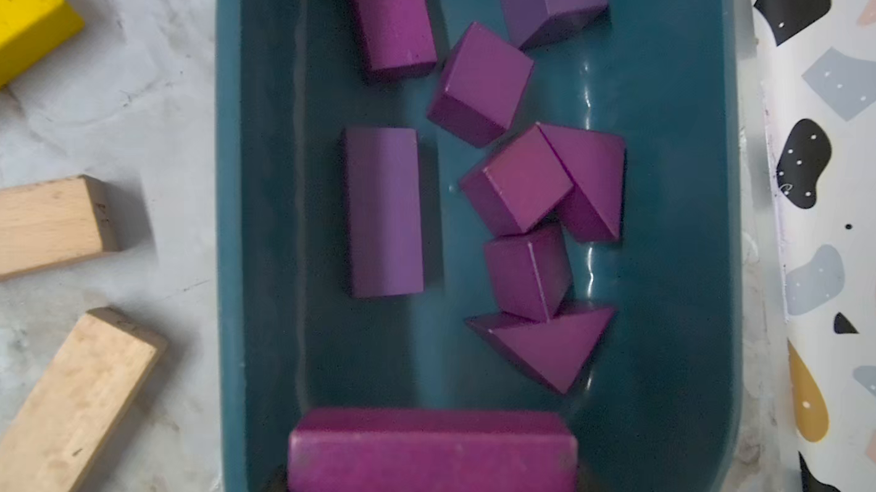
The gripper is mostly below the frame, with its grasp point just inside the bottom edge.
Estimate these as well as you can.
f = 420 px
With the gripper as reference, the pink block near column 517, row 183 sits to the right.
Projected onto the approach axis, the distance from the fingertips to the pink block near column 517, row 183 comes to 0.090 meters.
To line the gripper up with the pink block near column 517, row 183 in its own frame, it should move 0.031 meters right and 0.038 meters up.
